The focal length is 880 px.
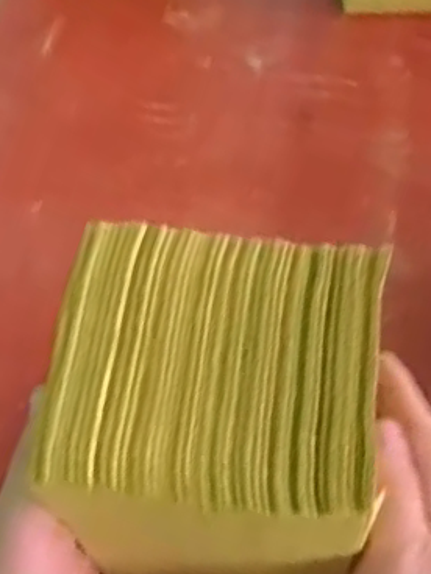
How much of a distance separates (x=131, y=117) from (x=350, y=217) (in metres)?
0.17

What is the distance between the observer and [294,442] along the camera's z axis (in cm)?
32.5

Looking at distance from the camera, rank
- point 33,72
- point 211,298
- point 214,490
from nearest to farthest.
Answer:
point 214,490 → point 211,298 → point 33,72

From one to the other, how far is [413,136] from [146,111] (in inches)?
7.39

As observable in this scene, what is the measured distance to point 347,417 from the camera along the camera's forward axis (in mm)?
330

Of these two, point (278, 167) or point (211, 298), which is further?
point (278, 167)

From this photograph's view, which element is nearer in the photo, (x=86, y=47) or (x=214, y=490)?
(x=214, y=490)

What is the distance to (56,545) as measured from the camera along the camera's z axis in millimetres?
358

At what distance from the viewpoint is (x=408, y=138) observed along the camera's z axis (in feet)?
1.99

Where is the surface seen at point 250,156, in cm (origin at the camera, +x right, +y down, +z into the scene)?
(2.4, -8.8, 59.5)

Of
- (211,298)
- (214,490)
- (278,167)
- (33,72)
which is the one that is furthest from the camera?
(33,72)

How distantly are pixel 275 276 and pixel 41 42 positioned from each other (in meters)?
0.39

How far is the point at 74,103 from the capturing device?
2.088ft

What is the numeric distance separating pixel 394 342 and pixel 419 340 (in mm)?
15

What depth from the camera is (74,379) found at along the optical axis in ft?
1.12

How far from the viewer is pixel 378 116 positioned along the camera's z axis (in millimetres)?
613

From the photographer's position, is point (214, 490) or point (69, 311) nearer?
point (214, 490)

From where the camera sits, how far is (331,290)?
35.7cm

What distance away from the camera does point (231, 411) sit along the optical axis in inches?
13.10

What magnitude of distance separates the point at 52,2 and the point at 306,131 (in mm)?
237

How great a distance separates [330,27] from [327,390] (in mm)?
409

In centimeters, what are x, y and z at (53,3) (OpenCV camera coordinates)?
(-12.4, -21.8, 69.3)

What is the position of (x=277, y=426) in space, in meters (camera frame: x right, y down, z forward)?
(0.023, 0.053, 0.329)
